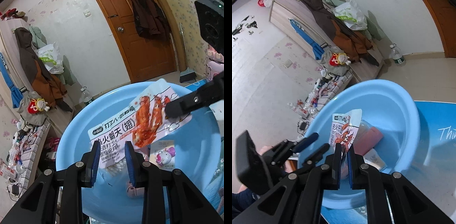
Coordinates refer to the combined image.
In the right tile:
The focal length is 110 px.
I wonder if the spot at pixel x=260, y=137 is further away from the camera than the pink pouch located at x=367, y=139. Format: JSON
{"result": true}

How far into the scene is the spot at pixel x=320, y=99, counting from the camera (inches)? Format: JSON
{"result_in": 41.1}

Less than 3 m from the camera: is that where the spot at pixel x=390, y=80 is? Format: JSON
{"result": true}

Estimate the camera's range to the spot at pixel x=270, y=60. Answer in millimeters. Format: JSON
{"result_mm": 899}

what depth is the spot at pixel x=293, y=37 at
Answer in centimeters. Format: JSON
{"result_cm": 95.7}

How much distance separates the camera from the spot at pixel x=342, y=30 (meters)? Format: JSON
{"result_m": 0.722}

